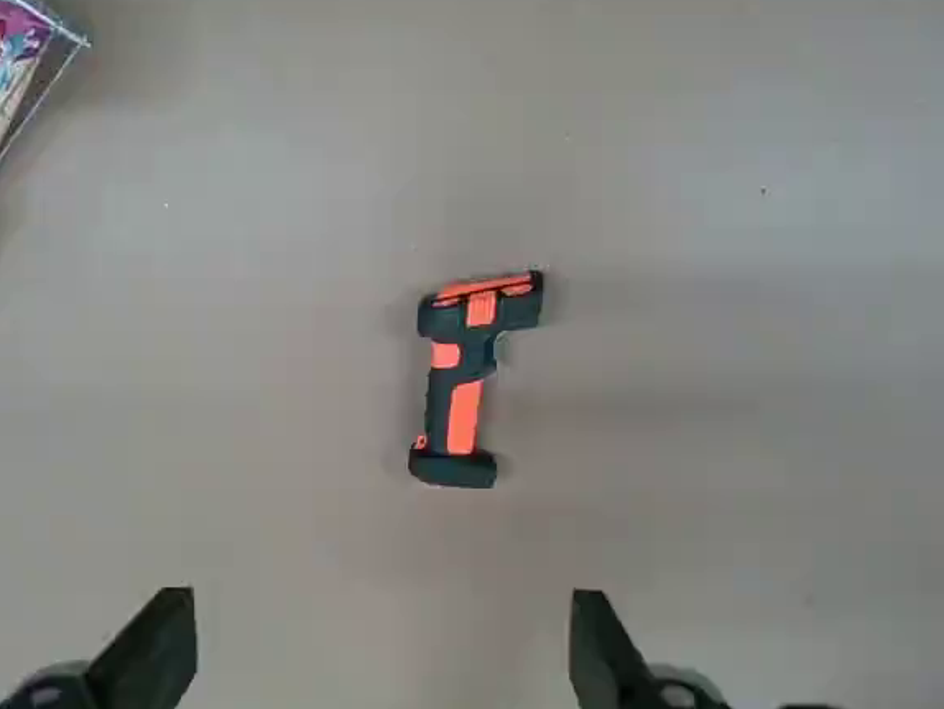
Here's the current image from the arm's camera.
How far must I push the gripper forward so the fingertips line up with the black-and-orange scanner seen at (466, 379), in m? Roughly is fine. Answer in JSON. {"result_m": 0.38}
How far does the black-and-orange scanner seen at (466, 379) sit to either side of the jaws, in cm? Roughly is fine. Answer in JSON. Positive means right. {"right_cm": 4}
